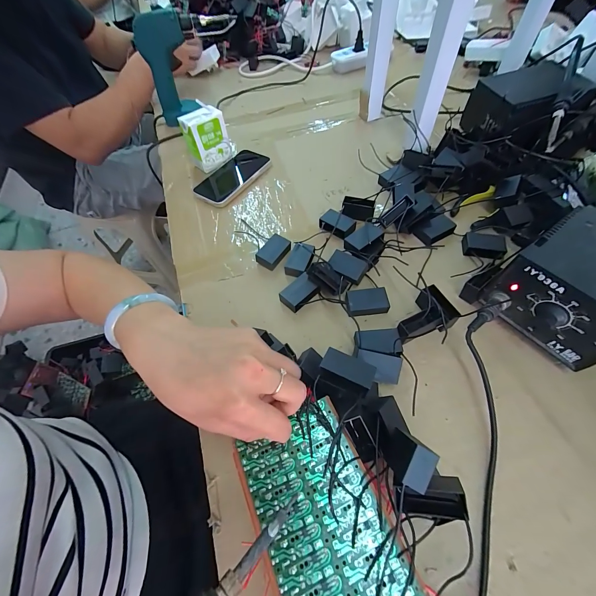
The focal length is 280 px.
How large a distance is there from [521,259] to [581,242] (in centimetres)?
7.2

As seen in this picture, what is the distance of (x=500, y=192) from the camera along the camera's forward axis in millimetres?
421

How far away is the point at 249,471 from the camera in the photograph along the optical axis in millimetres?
239

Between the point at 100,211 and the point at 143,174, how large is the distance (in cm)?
22.2

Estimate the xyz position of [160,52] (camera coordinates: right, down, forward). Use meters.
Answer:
(-0.274, -0.488, 0.565)

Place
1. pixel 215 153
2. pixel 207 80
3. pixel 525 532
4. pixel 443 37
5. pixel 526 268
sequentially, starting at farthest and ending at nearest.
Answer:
pixel 207 80 → pixel 215 153 → pixel 443 37 → pixel 526 268 → pixel 525 532

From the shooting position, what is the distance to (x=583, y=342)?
272 mm

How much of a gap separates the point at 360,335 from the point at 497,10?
4.319ft

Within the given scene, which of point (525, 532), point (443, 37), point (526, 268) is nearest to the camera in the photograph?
point (525, 532)

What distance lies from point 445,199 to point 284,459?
1.512 ft

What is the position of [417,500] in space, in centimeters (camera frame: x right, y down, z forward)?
(8.8, 14.9, 20.8)

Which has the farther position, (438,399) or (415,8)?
(415,8)

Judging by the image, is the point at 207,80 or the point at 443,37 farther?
the point at 207,80

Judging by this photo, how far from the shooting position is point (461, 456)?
26.6cm

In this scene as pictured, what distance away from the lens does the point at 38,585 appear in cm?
21.9

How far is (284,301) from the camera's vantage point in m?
0.356

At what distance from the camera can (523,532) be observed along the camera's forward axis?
23.6 centimetres

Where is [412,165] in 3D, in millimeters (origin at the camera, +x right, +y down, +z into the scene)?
(189, -219, 469)

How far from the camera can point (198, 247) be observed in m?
0.424

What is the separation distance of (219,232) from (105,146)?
480 mm

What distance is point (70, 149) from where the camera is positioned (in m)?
0.662

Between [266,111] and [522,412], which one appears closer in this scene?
[522,412]
